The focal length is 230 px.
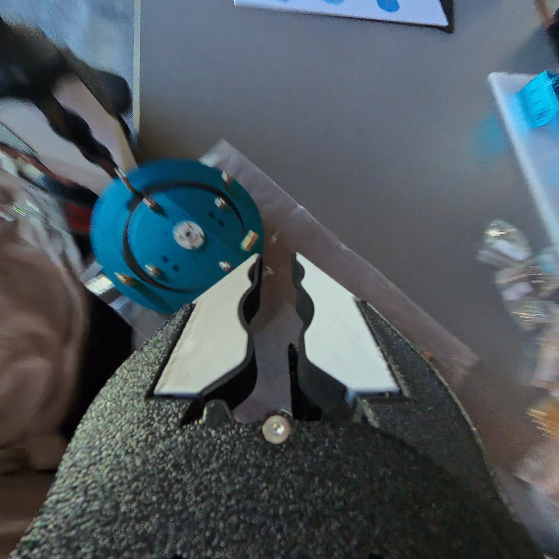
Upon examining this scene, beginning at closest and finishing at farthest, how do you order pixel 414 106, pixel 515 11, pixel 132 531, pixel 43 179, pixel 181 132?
pixel 132 531, pixel 181 132, pixel 43 179, pixel 414 106, pixel 515 11

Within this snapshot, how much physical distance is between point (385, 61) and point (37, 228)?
1.484ft

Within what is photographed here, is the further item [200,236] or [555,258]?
[555,258]

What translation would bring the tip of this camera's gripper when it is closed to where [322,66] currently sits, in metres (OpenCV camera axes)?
(0.050, -0.230, 0.117)

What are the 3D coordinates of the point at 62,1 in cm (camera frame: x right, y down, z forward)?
(-100.5, -128.8, 108.6)

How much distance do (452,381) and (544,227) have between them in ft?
0.72

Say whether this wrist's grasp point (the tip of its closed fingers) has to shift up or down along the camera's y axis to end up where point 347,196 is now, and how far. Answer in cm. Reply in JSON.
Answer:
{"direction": "up", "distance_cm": 6.9}

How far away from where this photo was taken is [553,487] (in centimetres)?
19.7

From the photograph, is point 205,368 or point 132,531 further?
point 205,368

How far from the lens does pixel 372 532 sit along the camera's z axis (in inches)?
1.51

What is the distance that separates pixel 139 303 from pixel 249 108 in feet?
0.72

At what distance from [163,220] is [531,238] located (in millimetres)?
379

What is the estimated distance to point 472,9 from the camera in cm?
33.8

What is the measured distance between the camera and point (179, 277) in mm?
170

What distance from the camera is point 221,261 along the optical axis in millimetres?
179

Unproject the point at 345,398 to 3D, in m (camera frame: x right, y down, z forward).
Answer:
(0.018, 0.032, 0.063)

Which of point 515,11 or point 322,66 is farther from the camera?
point 515,11

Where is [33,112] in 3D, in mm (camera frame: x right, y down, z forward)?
(-175, -119, 166)

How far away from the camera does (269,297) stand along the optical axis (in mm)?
204

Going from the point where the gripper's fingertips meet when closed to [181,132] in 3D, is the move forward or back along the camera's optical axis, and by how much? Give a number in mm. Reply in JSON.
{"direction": "forward", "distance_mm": 72}

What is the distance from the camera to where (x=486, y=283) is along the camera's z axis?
0.24 meters

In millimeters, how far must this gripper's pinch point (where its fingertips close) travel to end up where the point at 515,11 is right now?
567

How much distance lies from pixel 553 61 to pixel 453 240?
0.37 m

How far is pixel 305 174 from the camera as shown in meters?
0.24

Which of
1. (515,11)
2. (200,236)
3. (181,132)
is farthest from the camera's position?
(515,11)

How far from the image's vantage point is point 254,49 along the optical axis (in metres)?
0.26

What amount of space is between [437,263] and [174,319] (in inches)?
9.90
